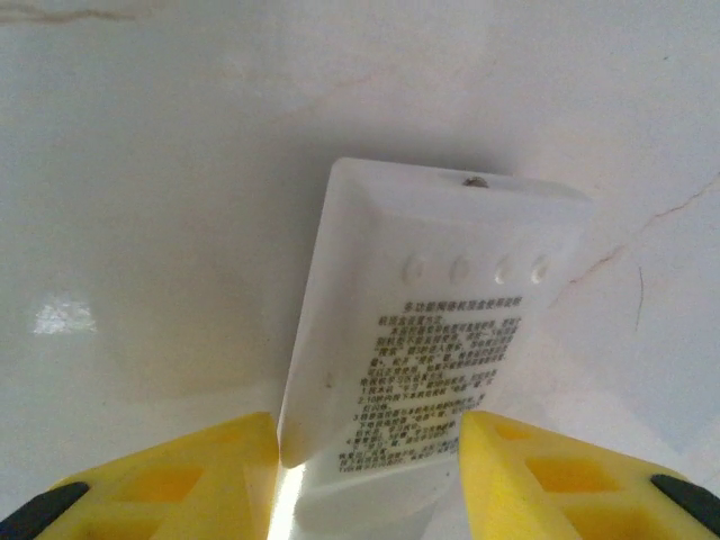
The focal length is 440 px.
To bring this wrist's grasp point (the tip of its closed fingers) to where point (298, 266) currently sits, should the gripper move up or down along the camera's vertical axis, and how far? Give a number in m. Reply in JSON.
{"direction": "up", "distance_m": 0.036}

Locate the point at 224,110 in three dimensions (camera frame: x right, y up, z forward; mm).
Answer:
(-22, 25, 70)

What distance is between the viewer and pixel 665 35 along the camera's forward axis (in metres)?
0.092

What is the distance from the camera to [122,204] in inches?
2.81

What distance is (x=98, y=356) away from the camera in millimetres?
84

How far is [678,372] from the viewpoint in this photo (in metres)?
0.181

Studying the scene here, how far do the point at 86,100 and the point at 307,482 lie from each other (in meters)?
0.078

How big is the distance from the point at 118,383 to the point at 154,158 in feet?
0.157

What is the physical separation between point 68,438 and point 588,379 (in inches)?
6.16

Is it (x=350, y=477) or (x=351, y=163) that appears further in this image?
(x=350, y=477)

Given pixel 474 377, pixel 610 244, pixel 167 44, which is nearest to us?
pixel 167 44

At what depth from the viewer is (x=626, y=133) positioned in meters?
0.102

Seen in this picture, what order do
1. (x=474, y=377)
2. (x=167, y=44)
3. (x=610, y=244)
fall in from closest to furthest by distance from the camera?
(x=167, y=44), (x=474, y=377), (x=610, y=244)

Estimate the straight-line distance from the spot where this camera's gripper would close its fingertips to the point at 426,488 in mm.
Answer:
27

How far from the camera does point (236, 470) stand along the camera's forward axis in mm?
69

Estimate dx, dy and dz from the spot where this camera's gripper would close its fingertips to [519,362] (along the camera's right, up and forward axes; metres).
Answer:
(0.047, 0.006, 0.042)

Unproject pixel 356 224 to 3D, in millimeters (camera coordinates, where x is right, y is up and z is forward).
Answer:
(-1, 7, 65)

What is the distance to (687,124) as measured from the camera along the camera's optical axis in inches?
4.24

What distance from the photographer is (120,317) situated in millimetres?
82

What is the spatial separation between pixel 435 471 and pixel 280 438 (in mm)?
38

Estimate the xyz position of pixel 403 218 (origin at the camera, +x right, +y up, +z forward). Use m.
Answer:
(0.006, 0.007, 0.064)

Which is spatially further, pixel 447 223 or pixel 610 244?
pixel 610 244

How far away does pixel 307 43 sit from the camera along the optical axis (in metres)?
0.069

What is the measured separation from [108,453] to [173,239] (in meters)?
0.055

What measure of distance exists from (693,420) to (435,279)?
8.71 inches

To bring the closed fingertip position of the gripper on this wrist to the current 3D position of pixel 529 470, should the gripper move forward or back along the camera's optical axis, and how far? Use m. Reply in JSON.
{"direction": "back", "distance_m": 0.027}
